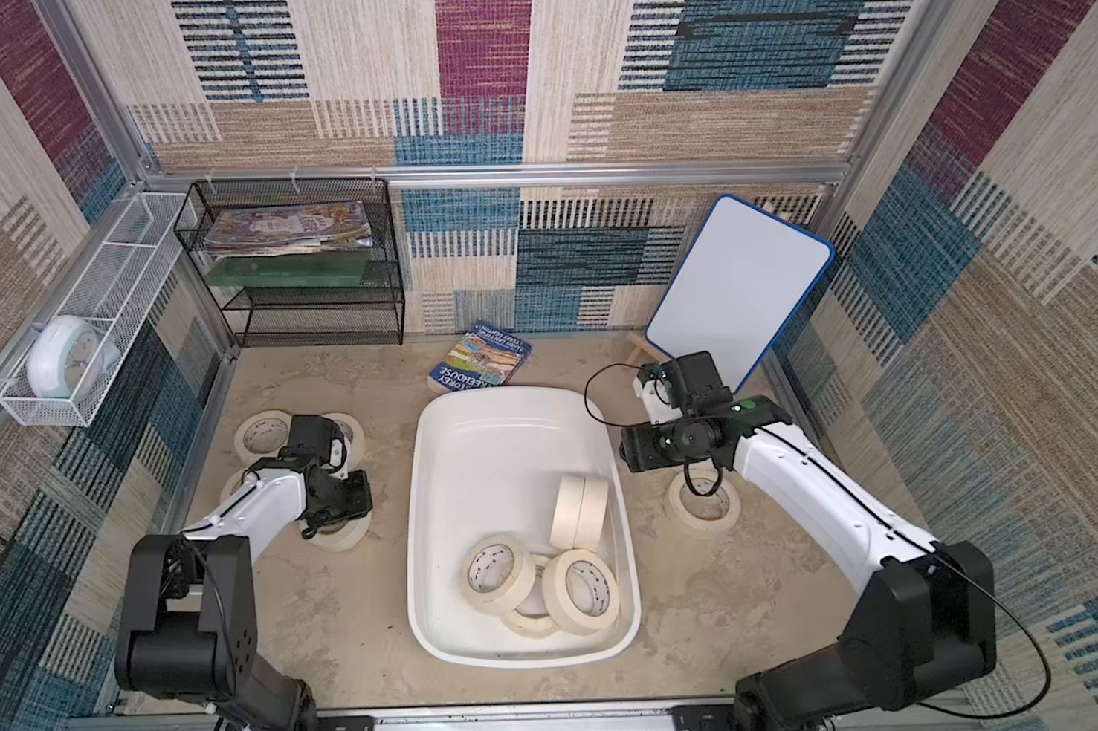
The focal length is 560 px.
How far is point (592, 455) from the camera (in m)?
1.022
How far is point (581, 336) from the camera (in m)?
1.277
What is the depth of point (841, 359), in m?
1.035
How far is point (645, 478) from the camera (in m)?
1.014
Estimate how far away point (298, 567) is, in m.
0.915
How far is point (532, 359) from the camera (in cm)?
120.6
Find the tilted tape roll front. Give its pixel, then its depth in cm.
(580, 593), 87.5 cm
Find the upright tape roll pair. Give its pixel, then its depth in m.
(578, 520), 0.848 m
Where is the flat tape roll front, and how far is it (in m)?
(525, 624), 0.819 m
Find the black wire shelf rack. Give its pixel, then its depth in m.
(337, 284), 0.953 m
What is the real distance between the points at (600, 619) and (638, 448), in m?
0.259
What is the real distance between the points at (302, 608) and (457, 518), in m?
0.277
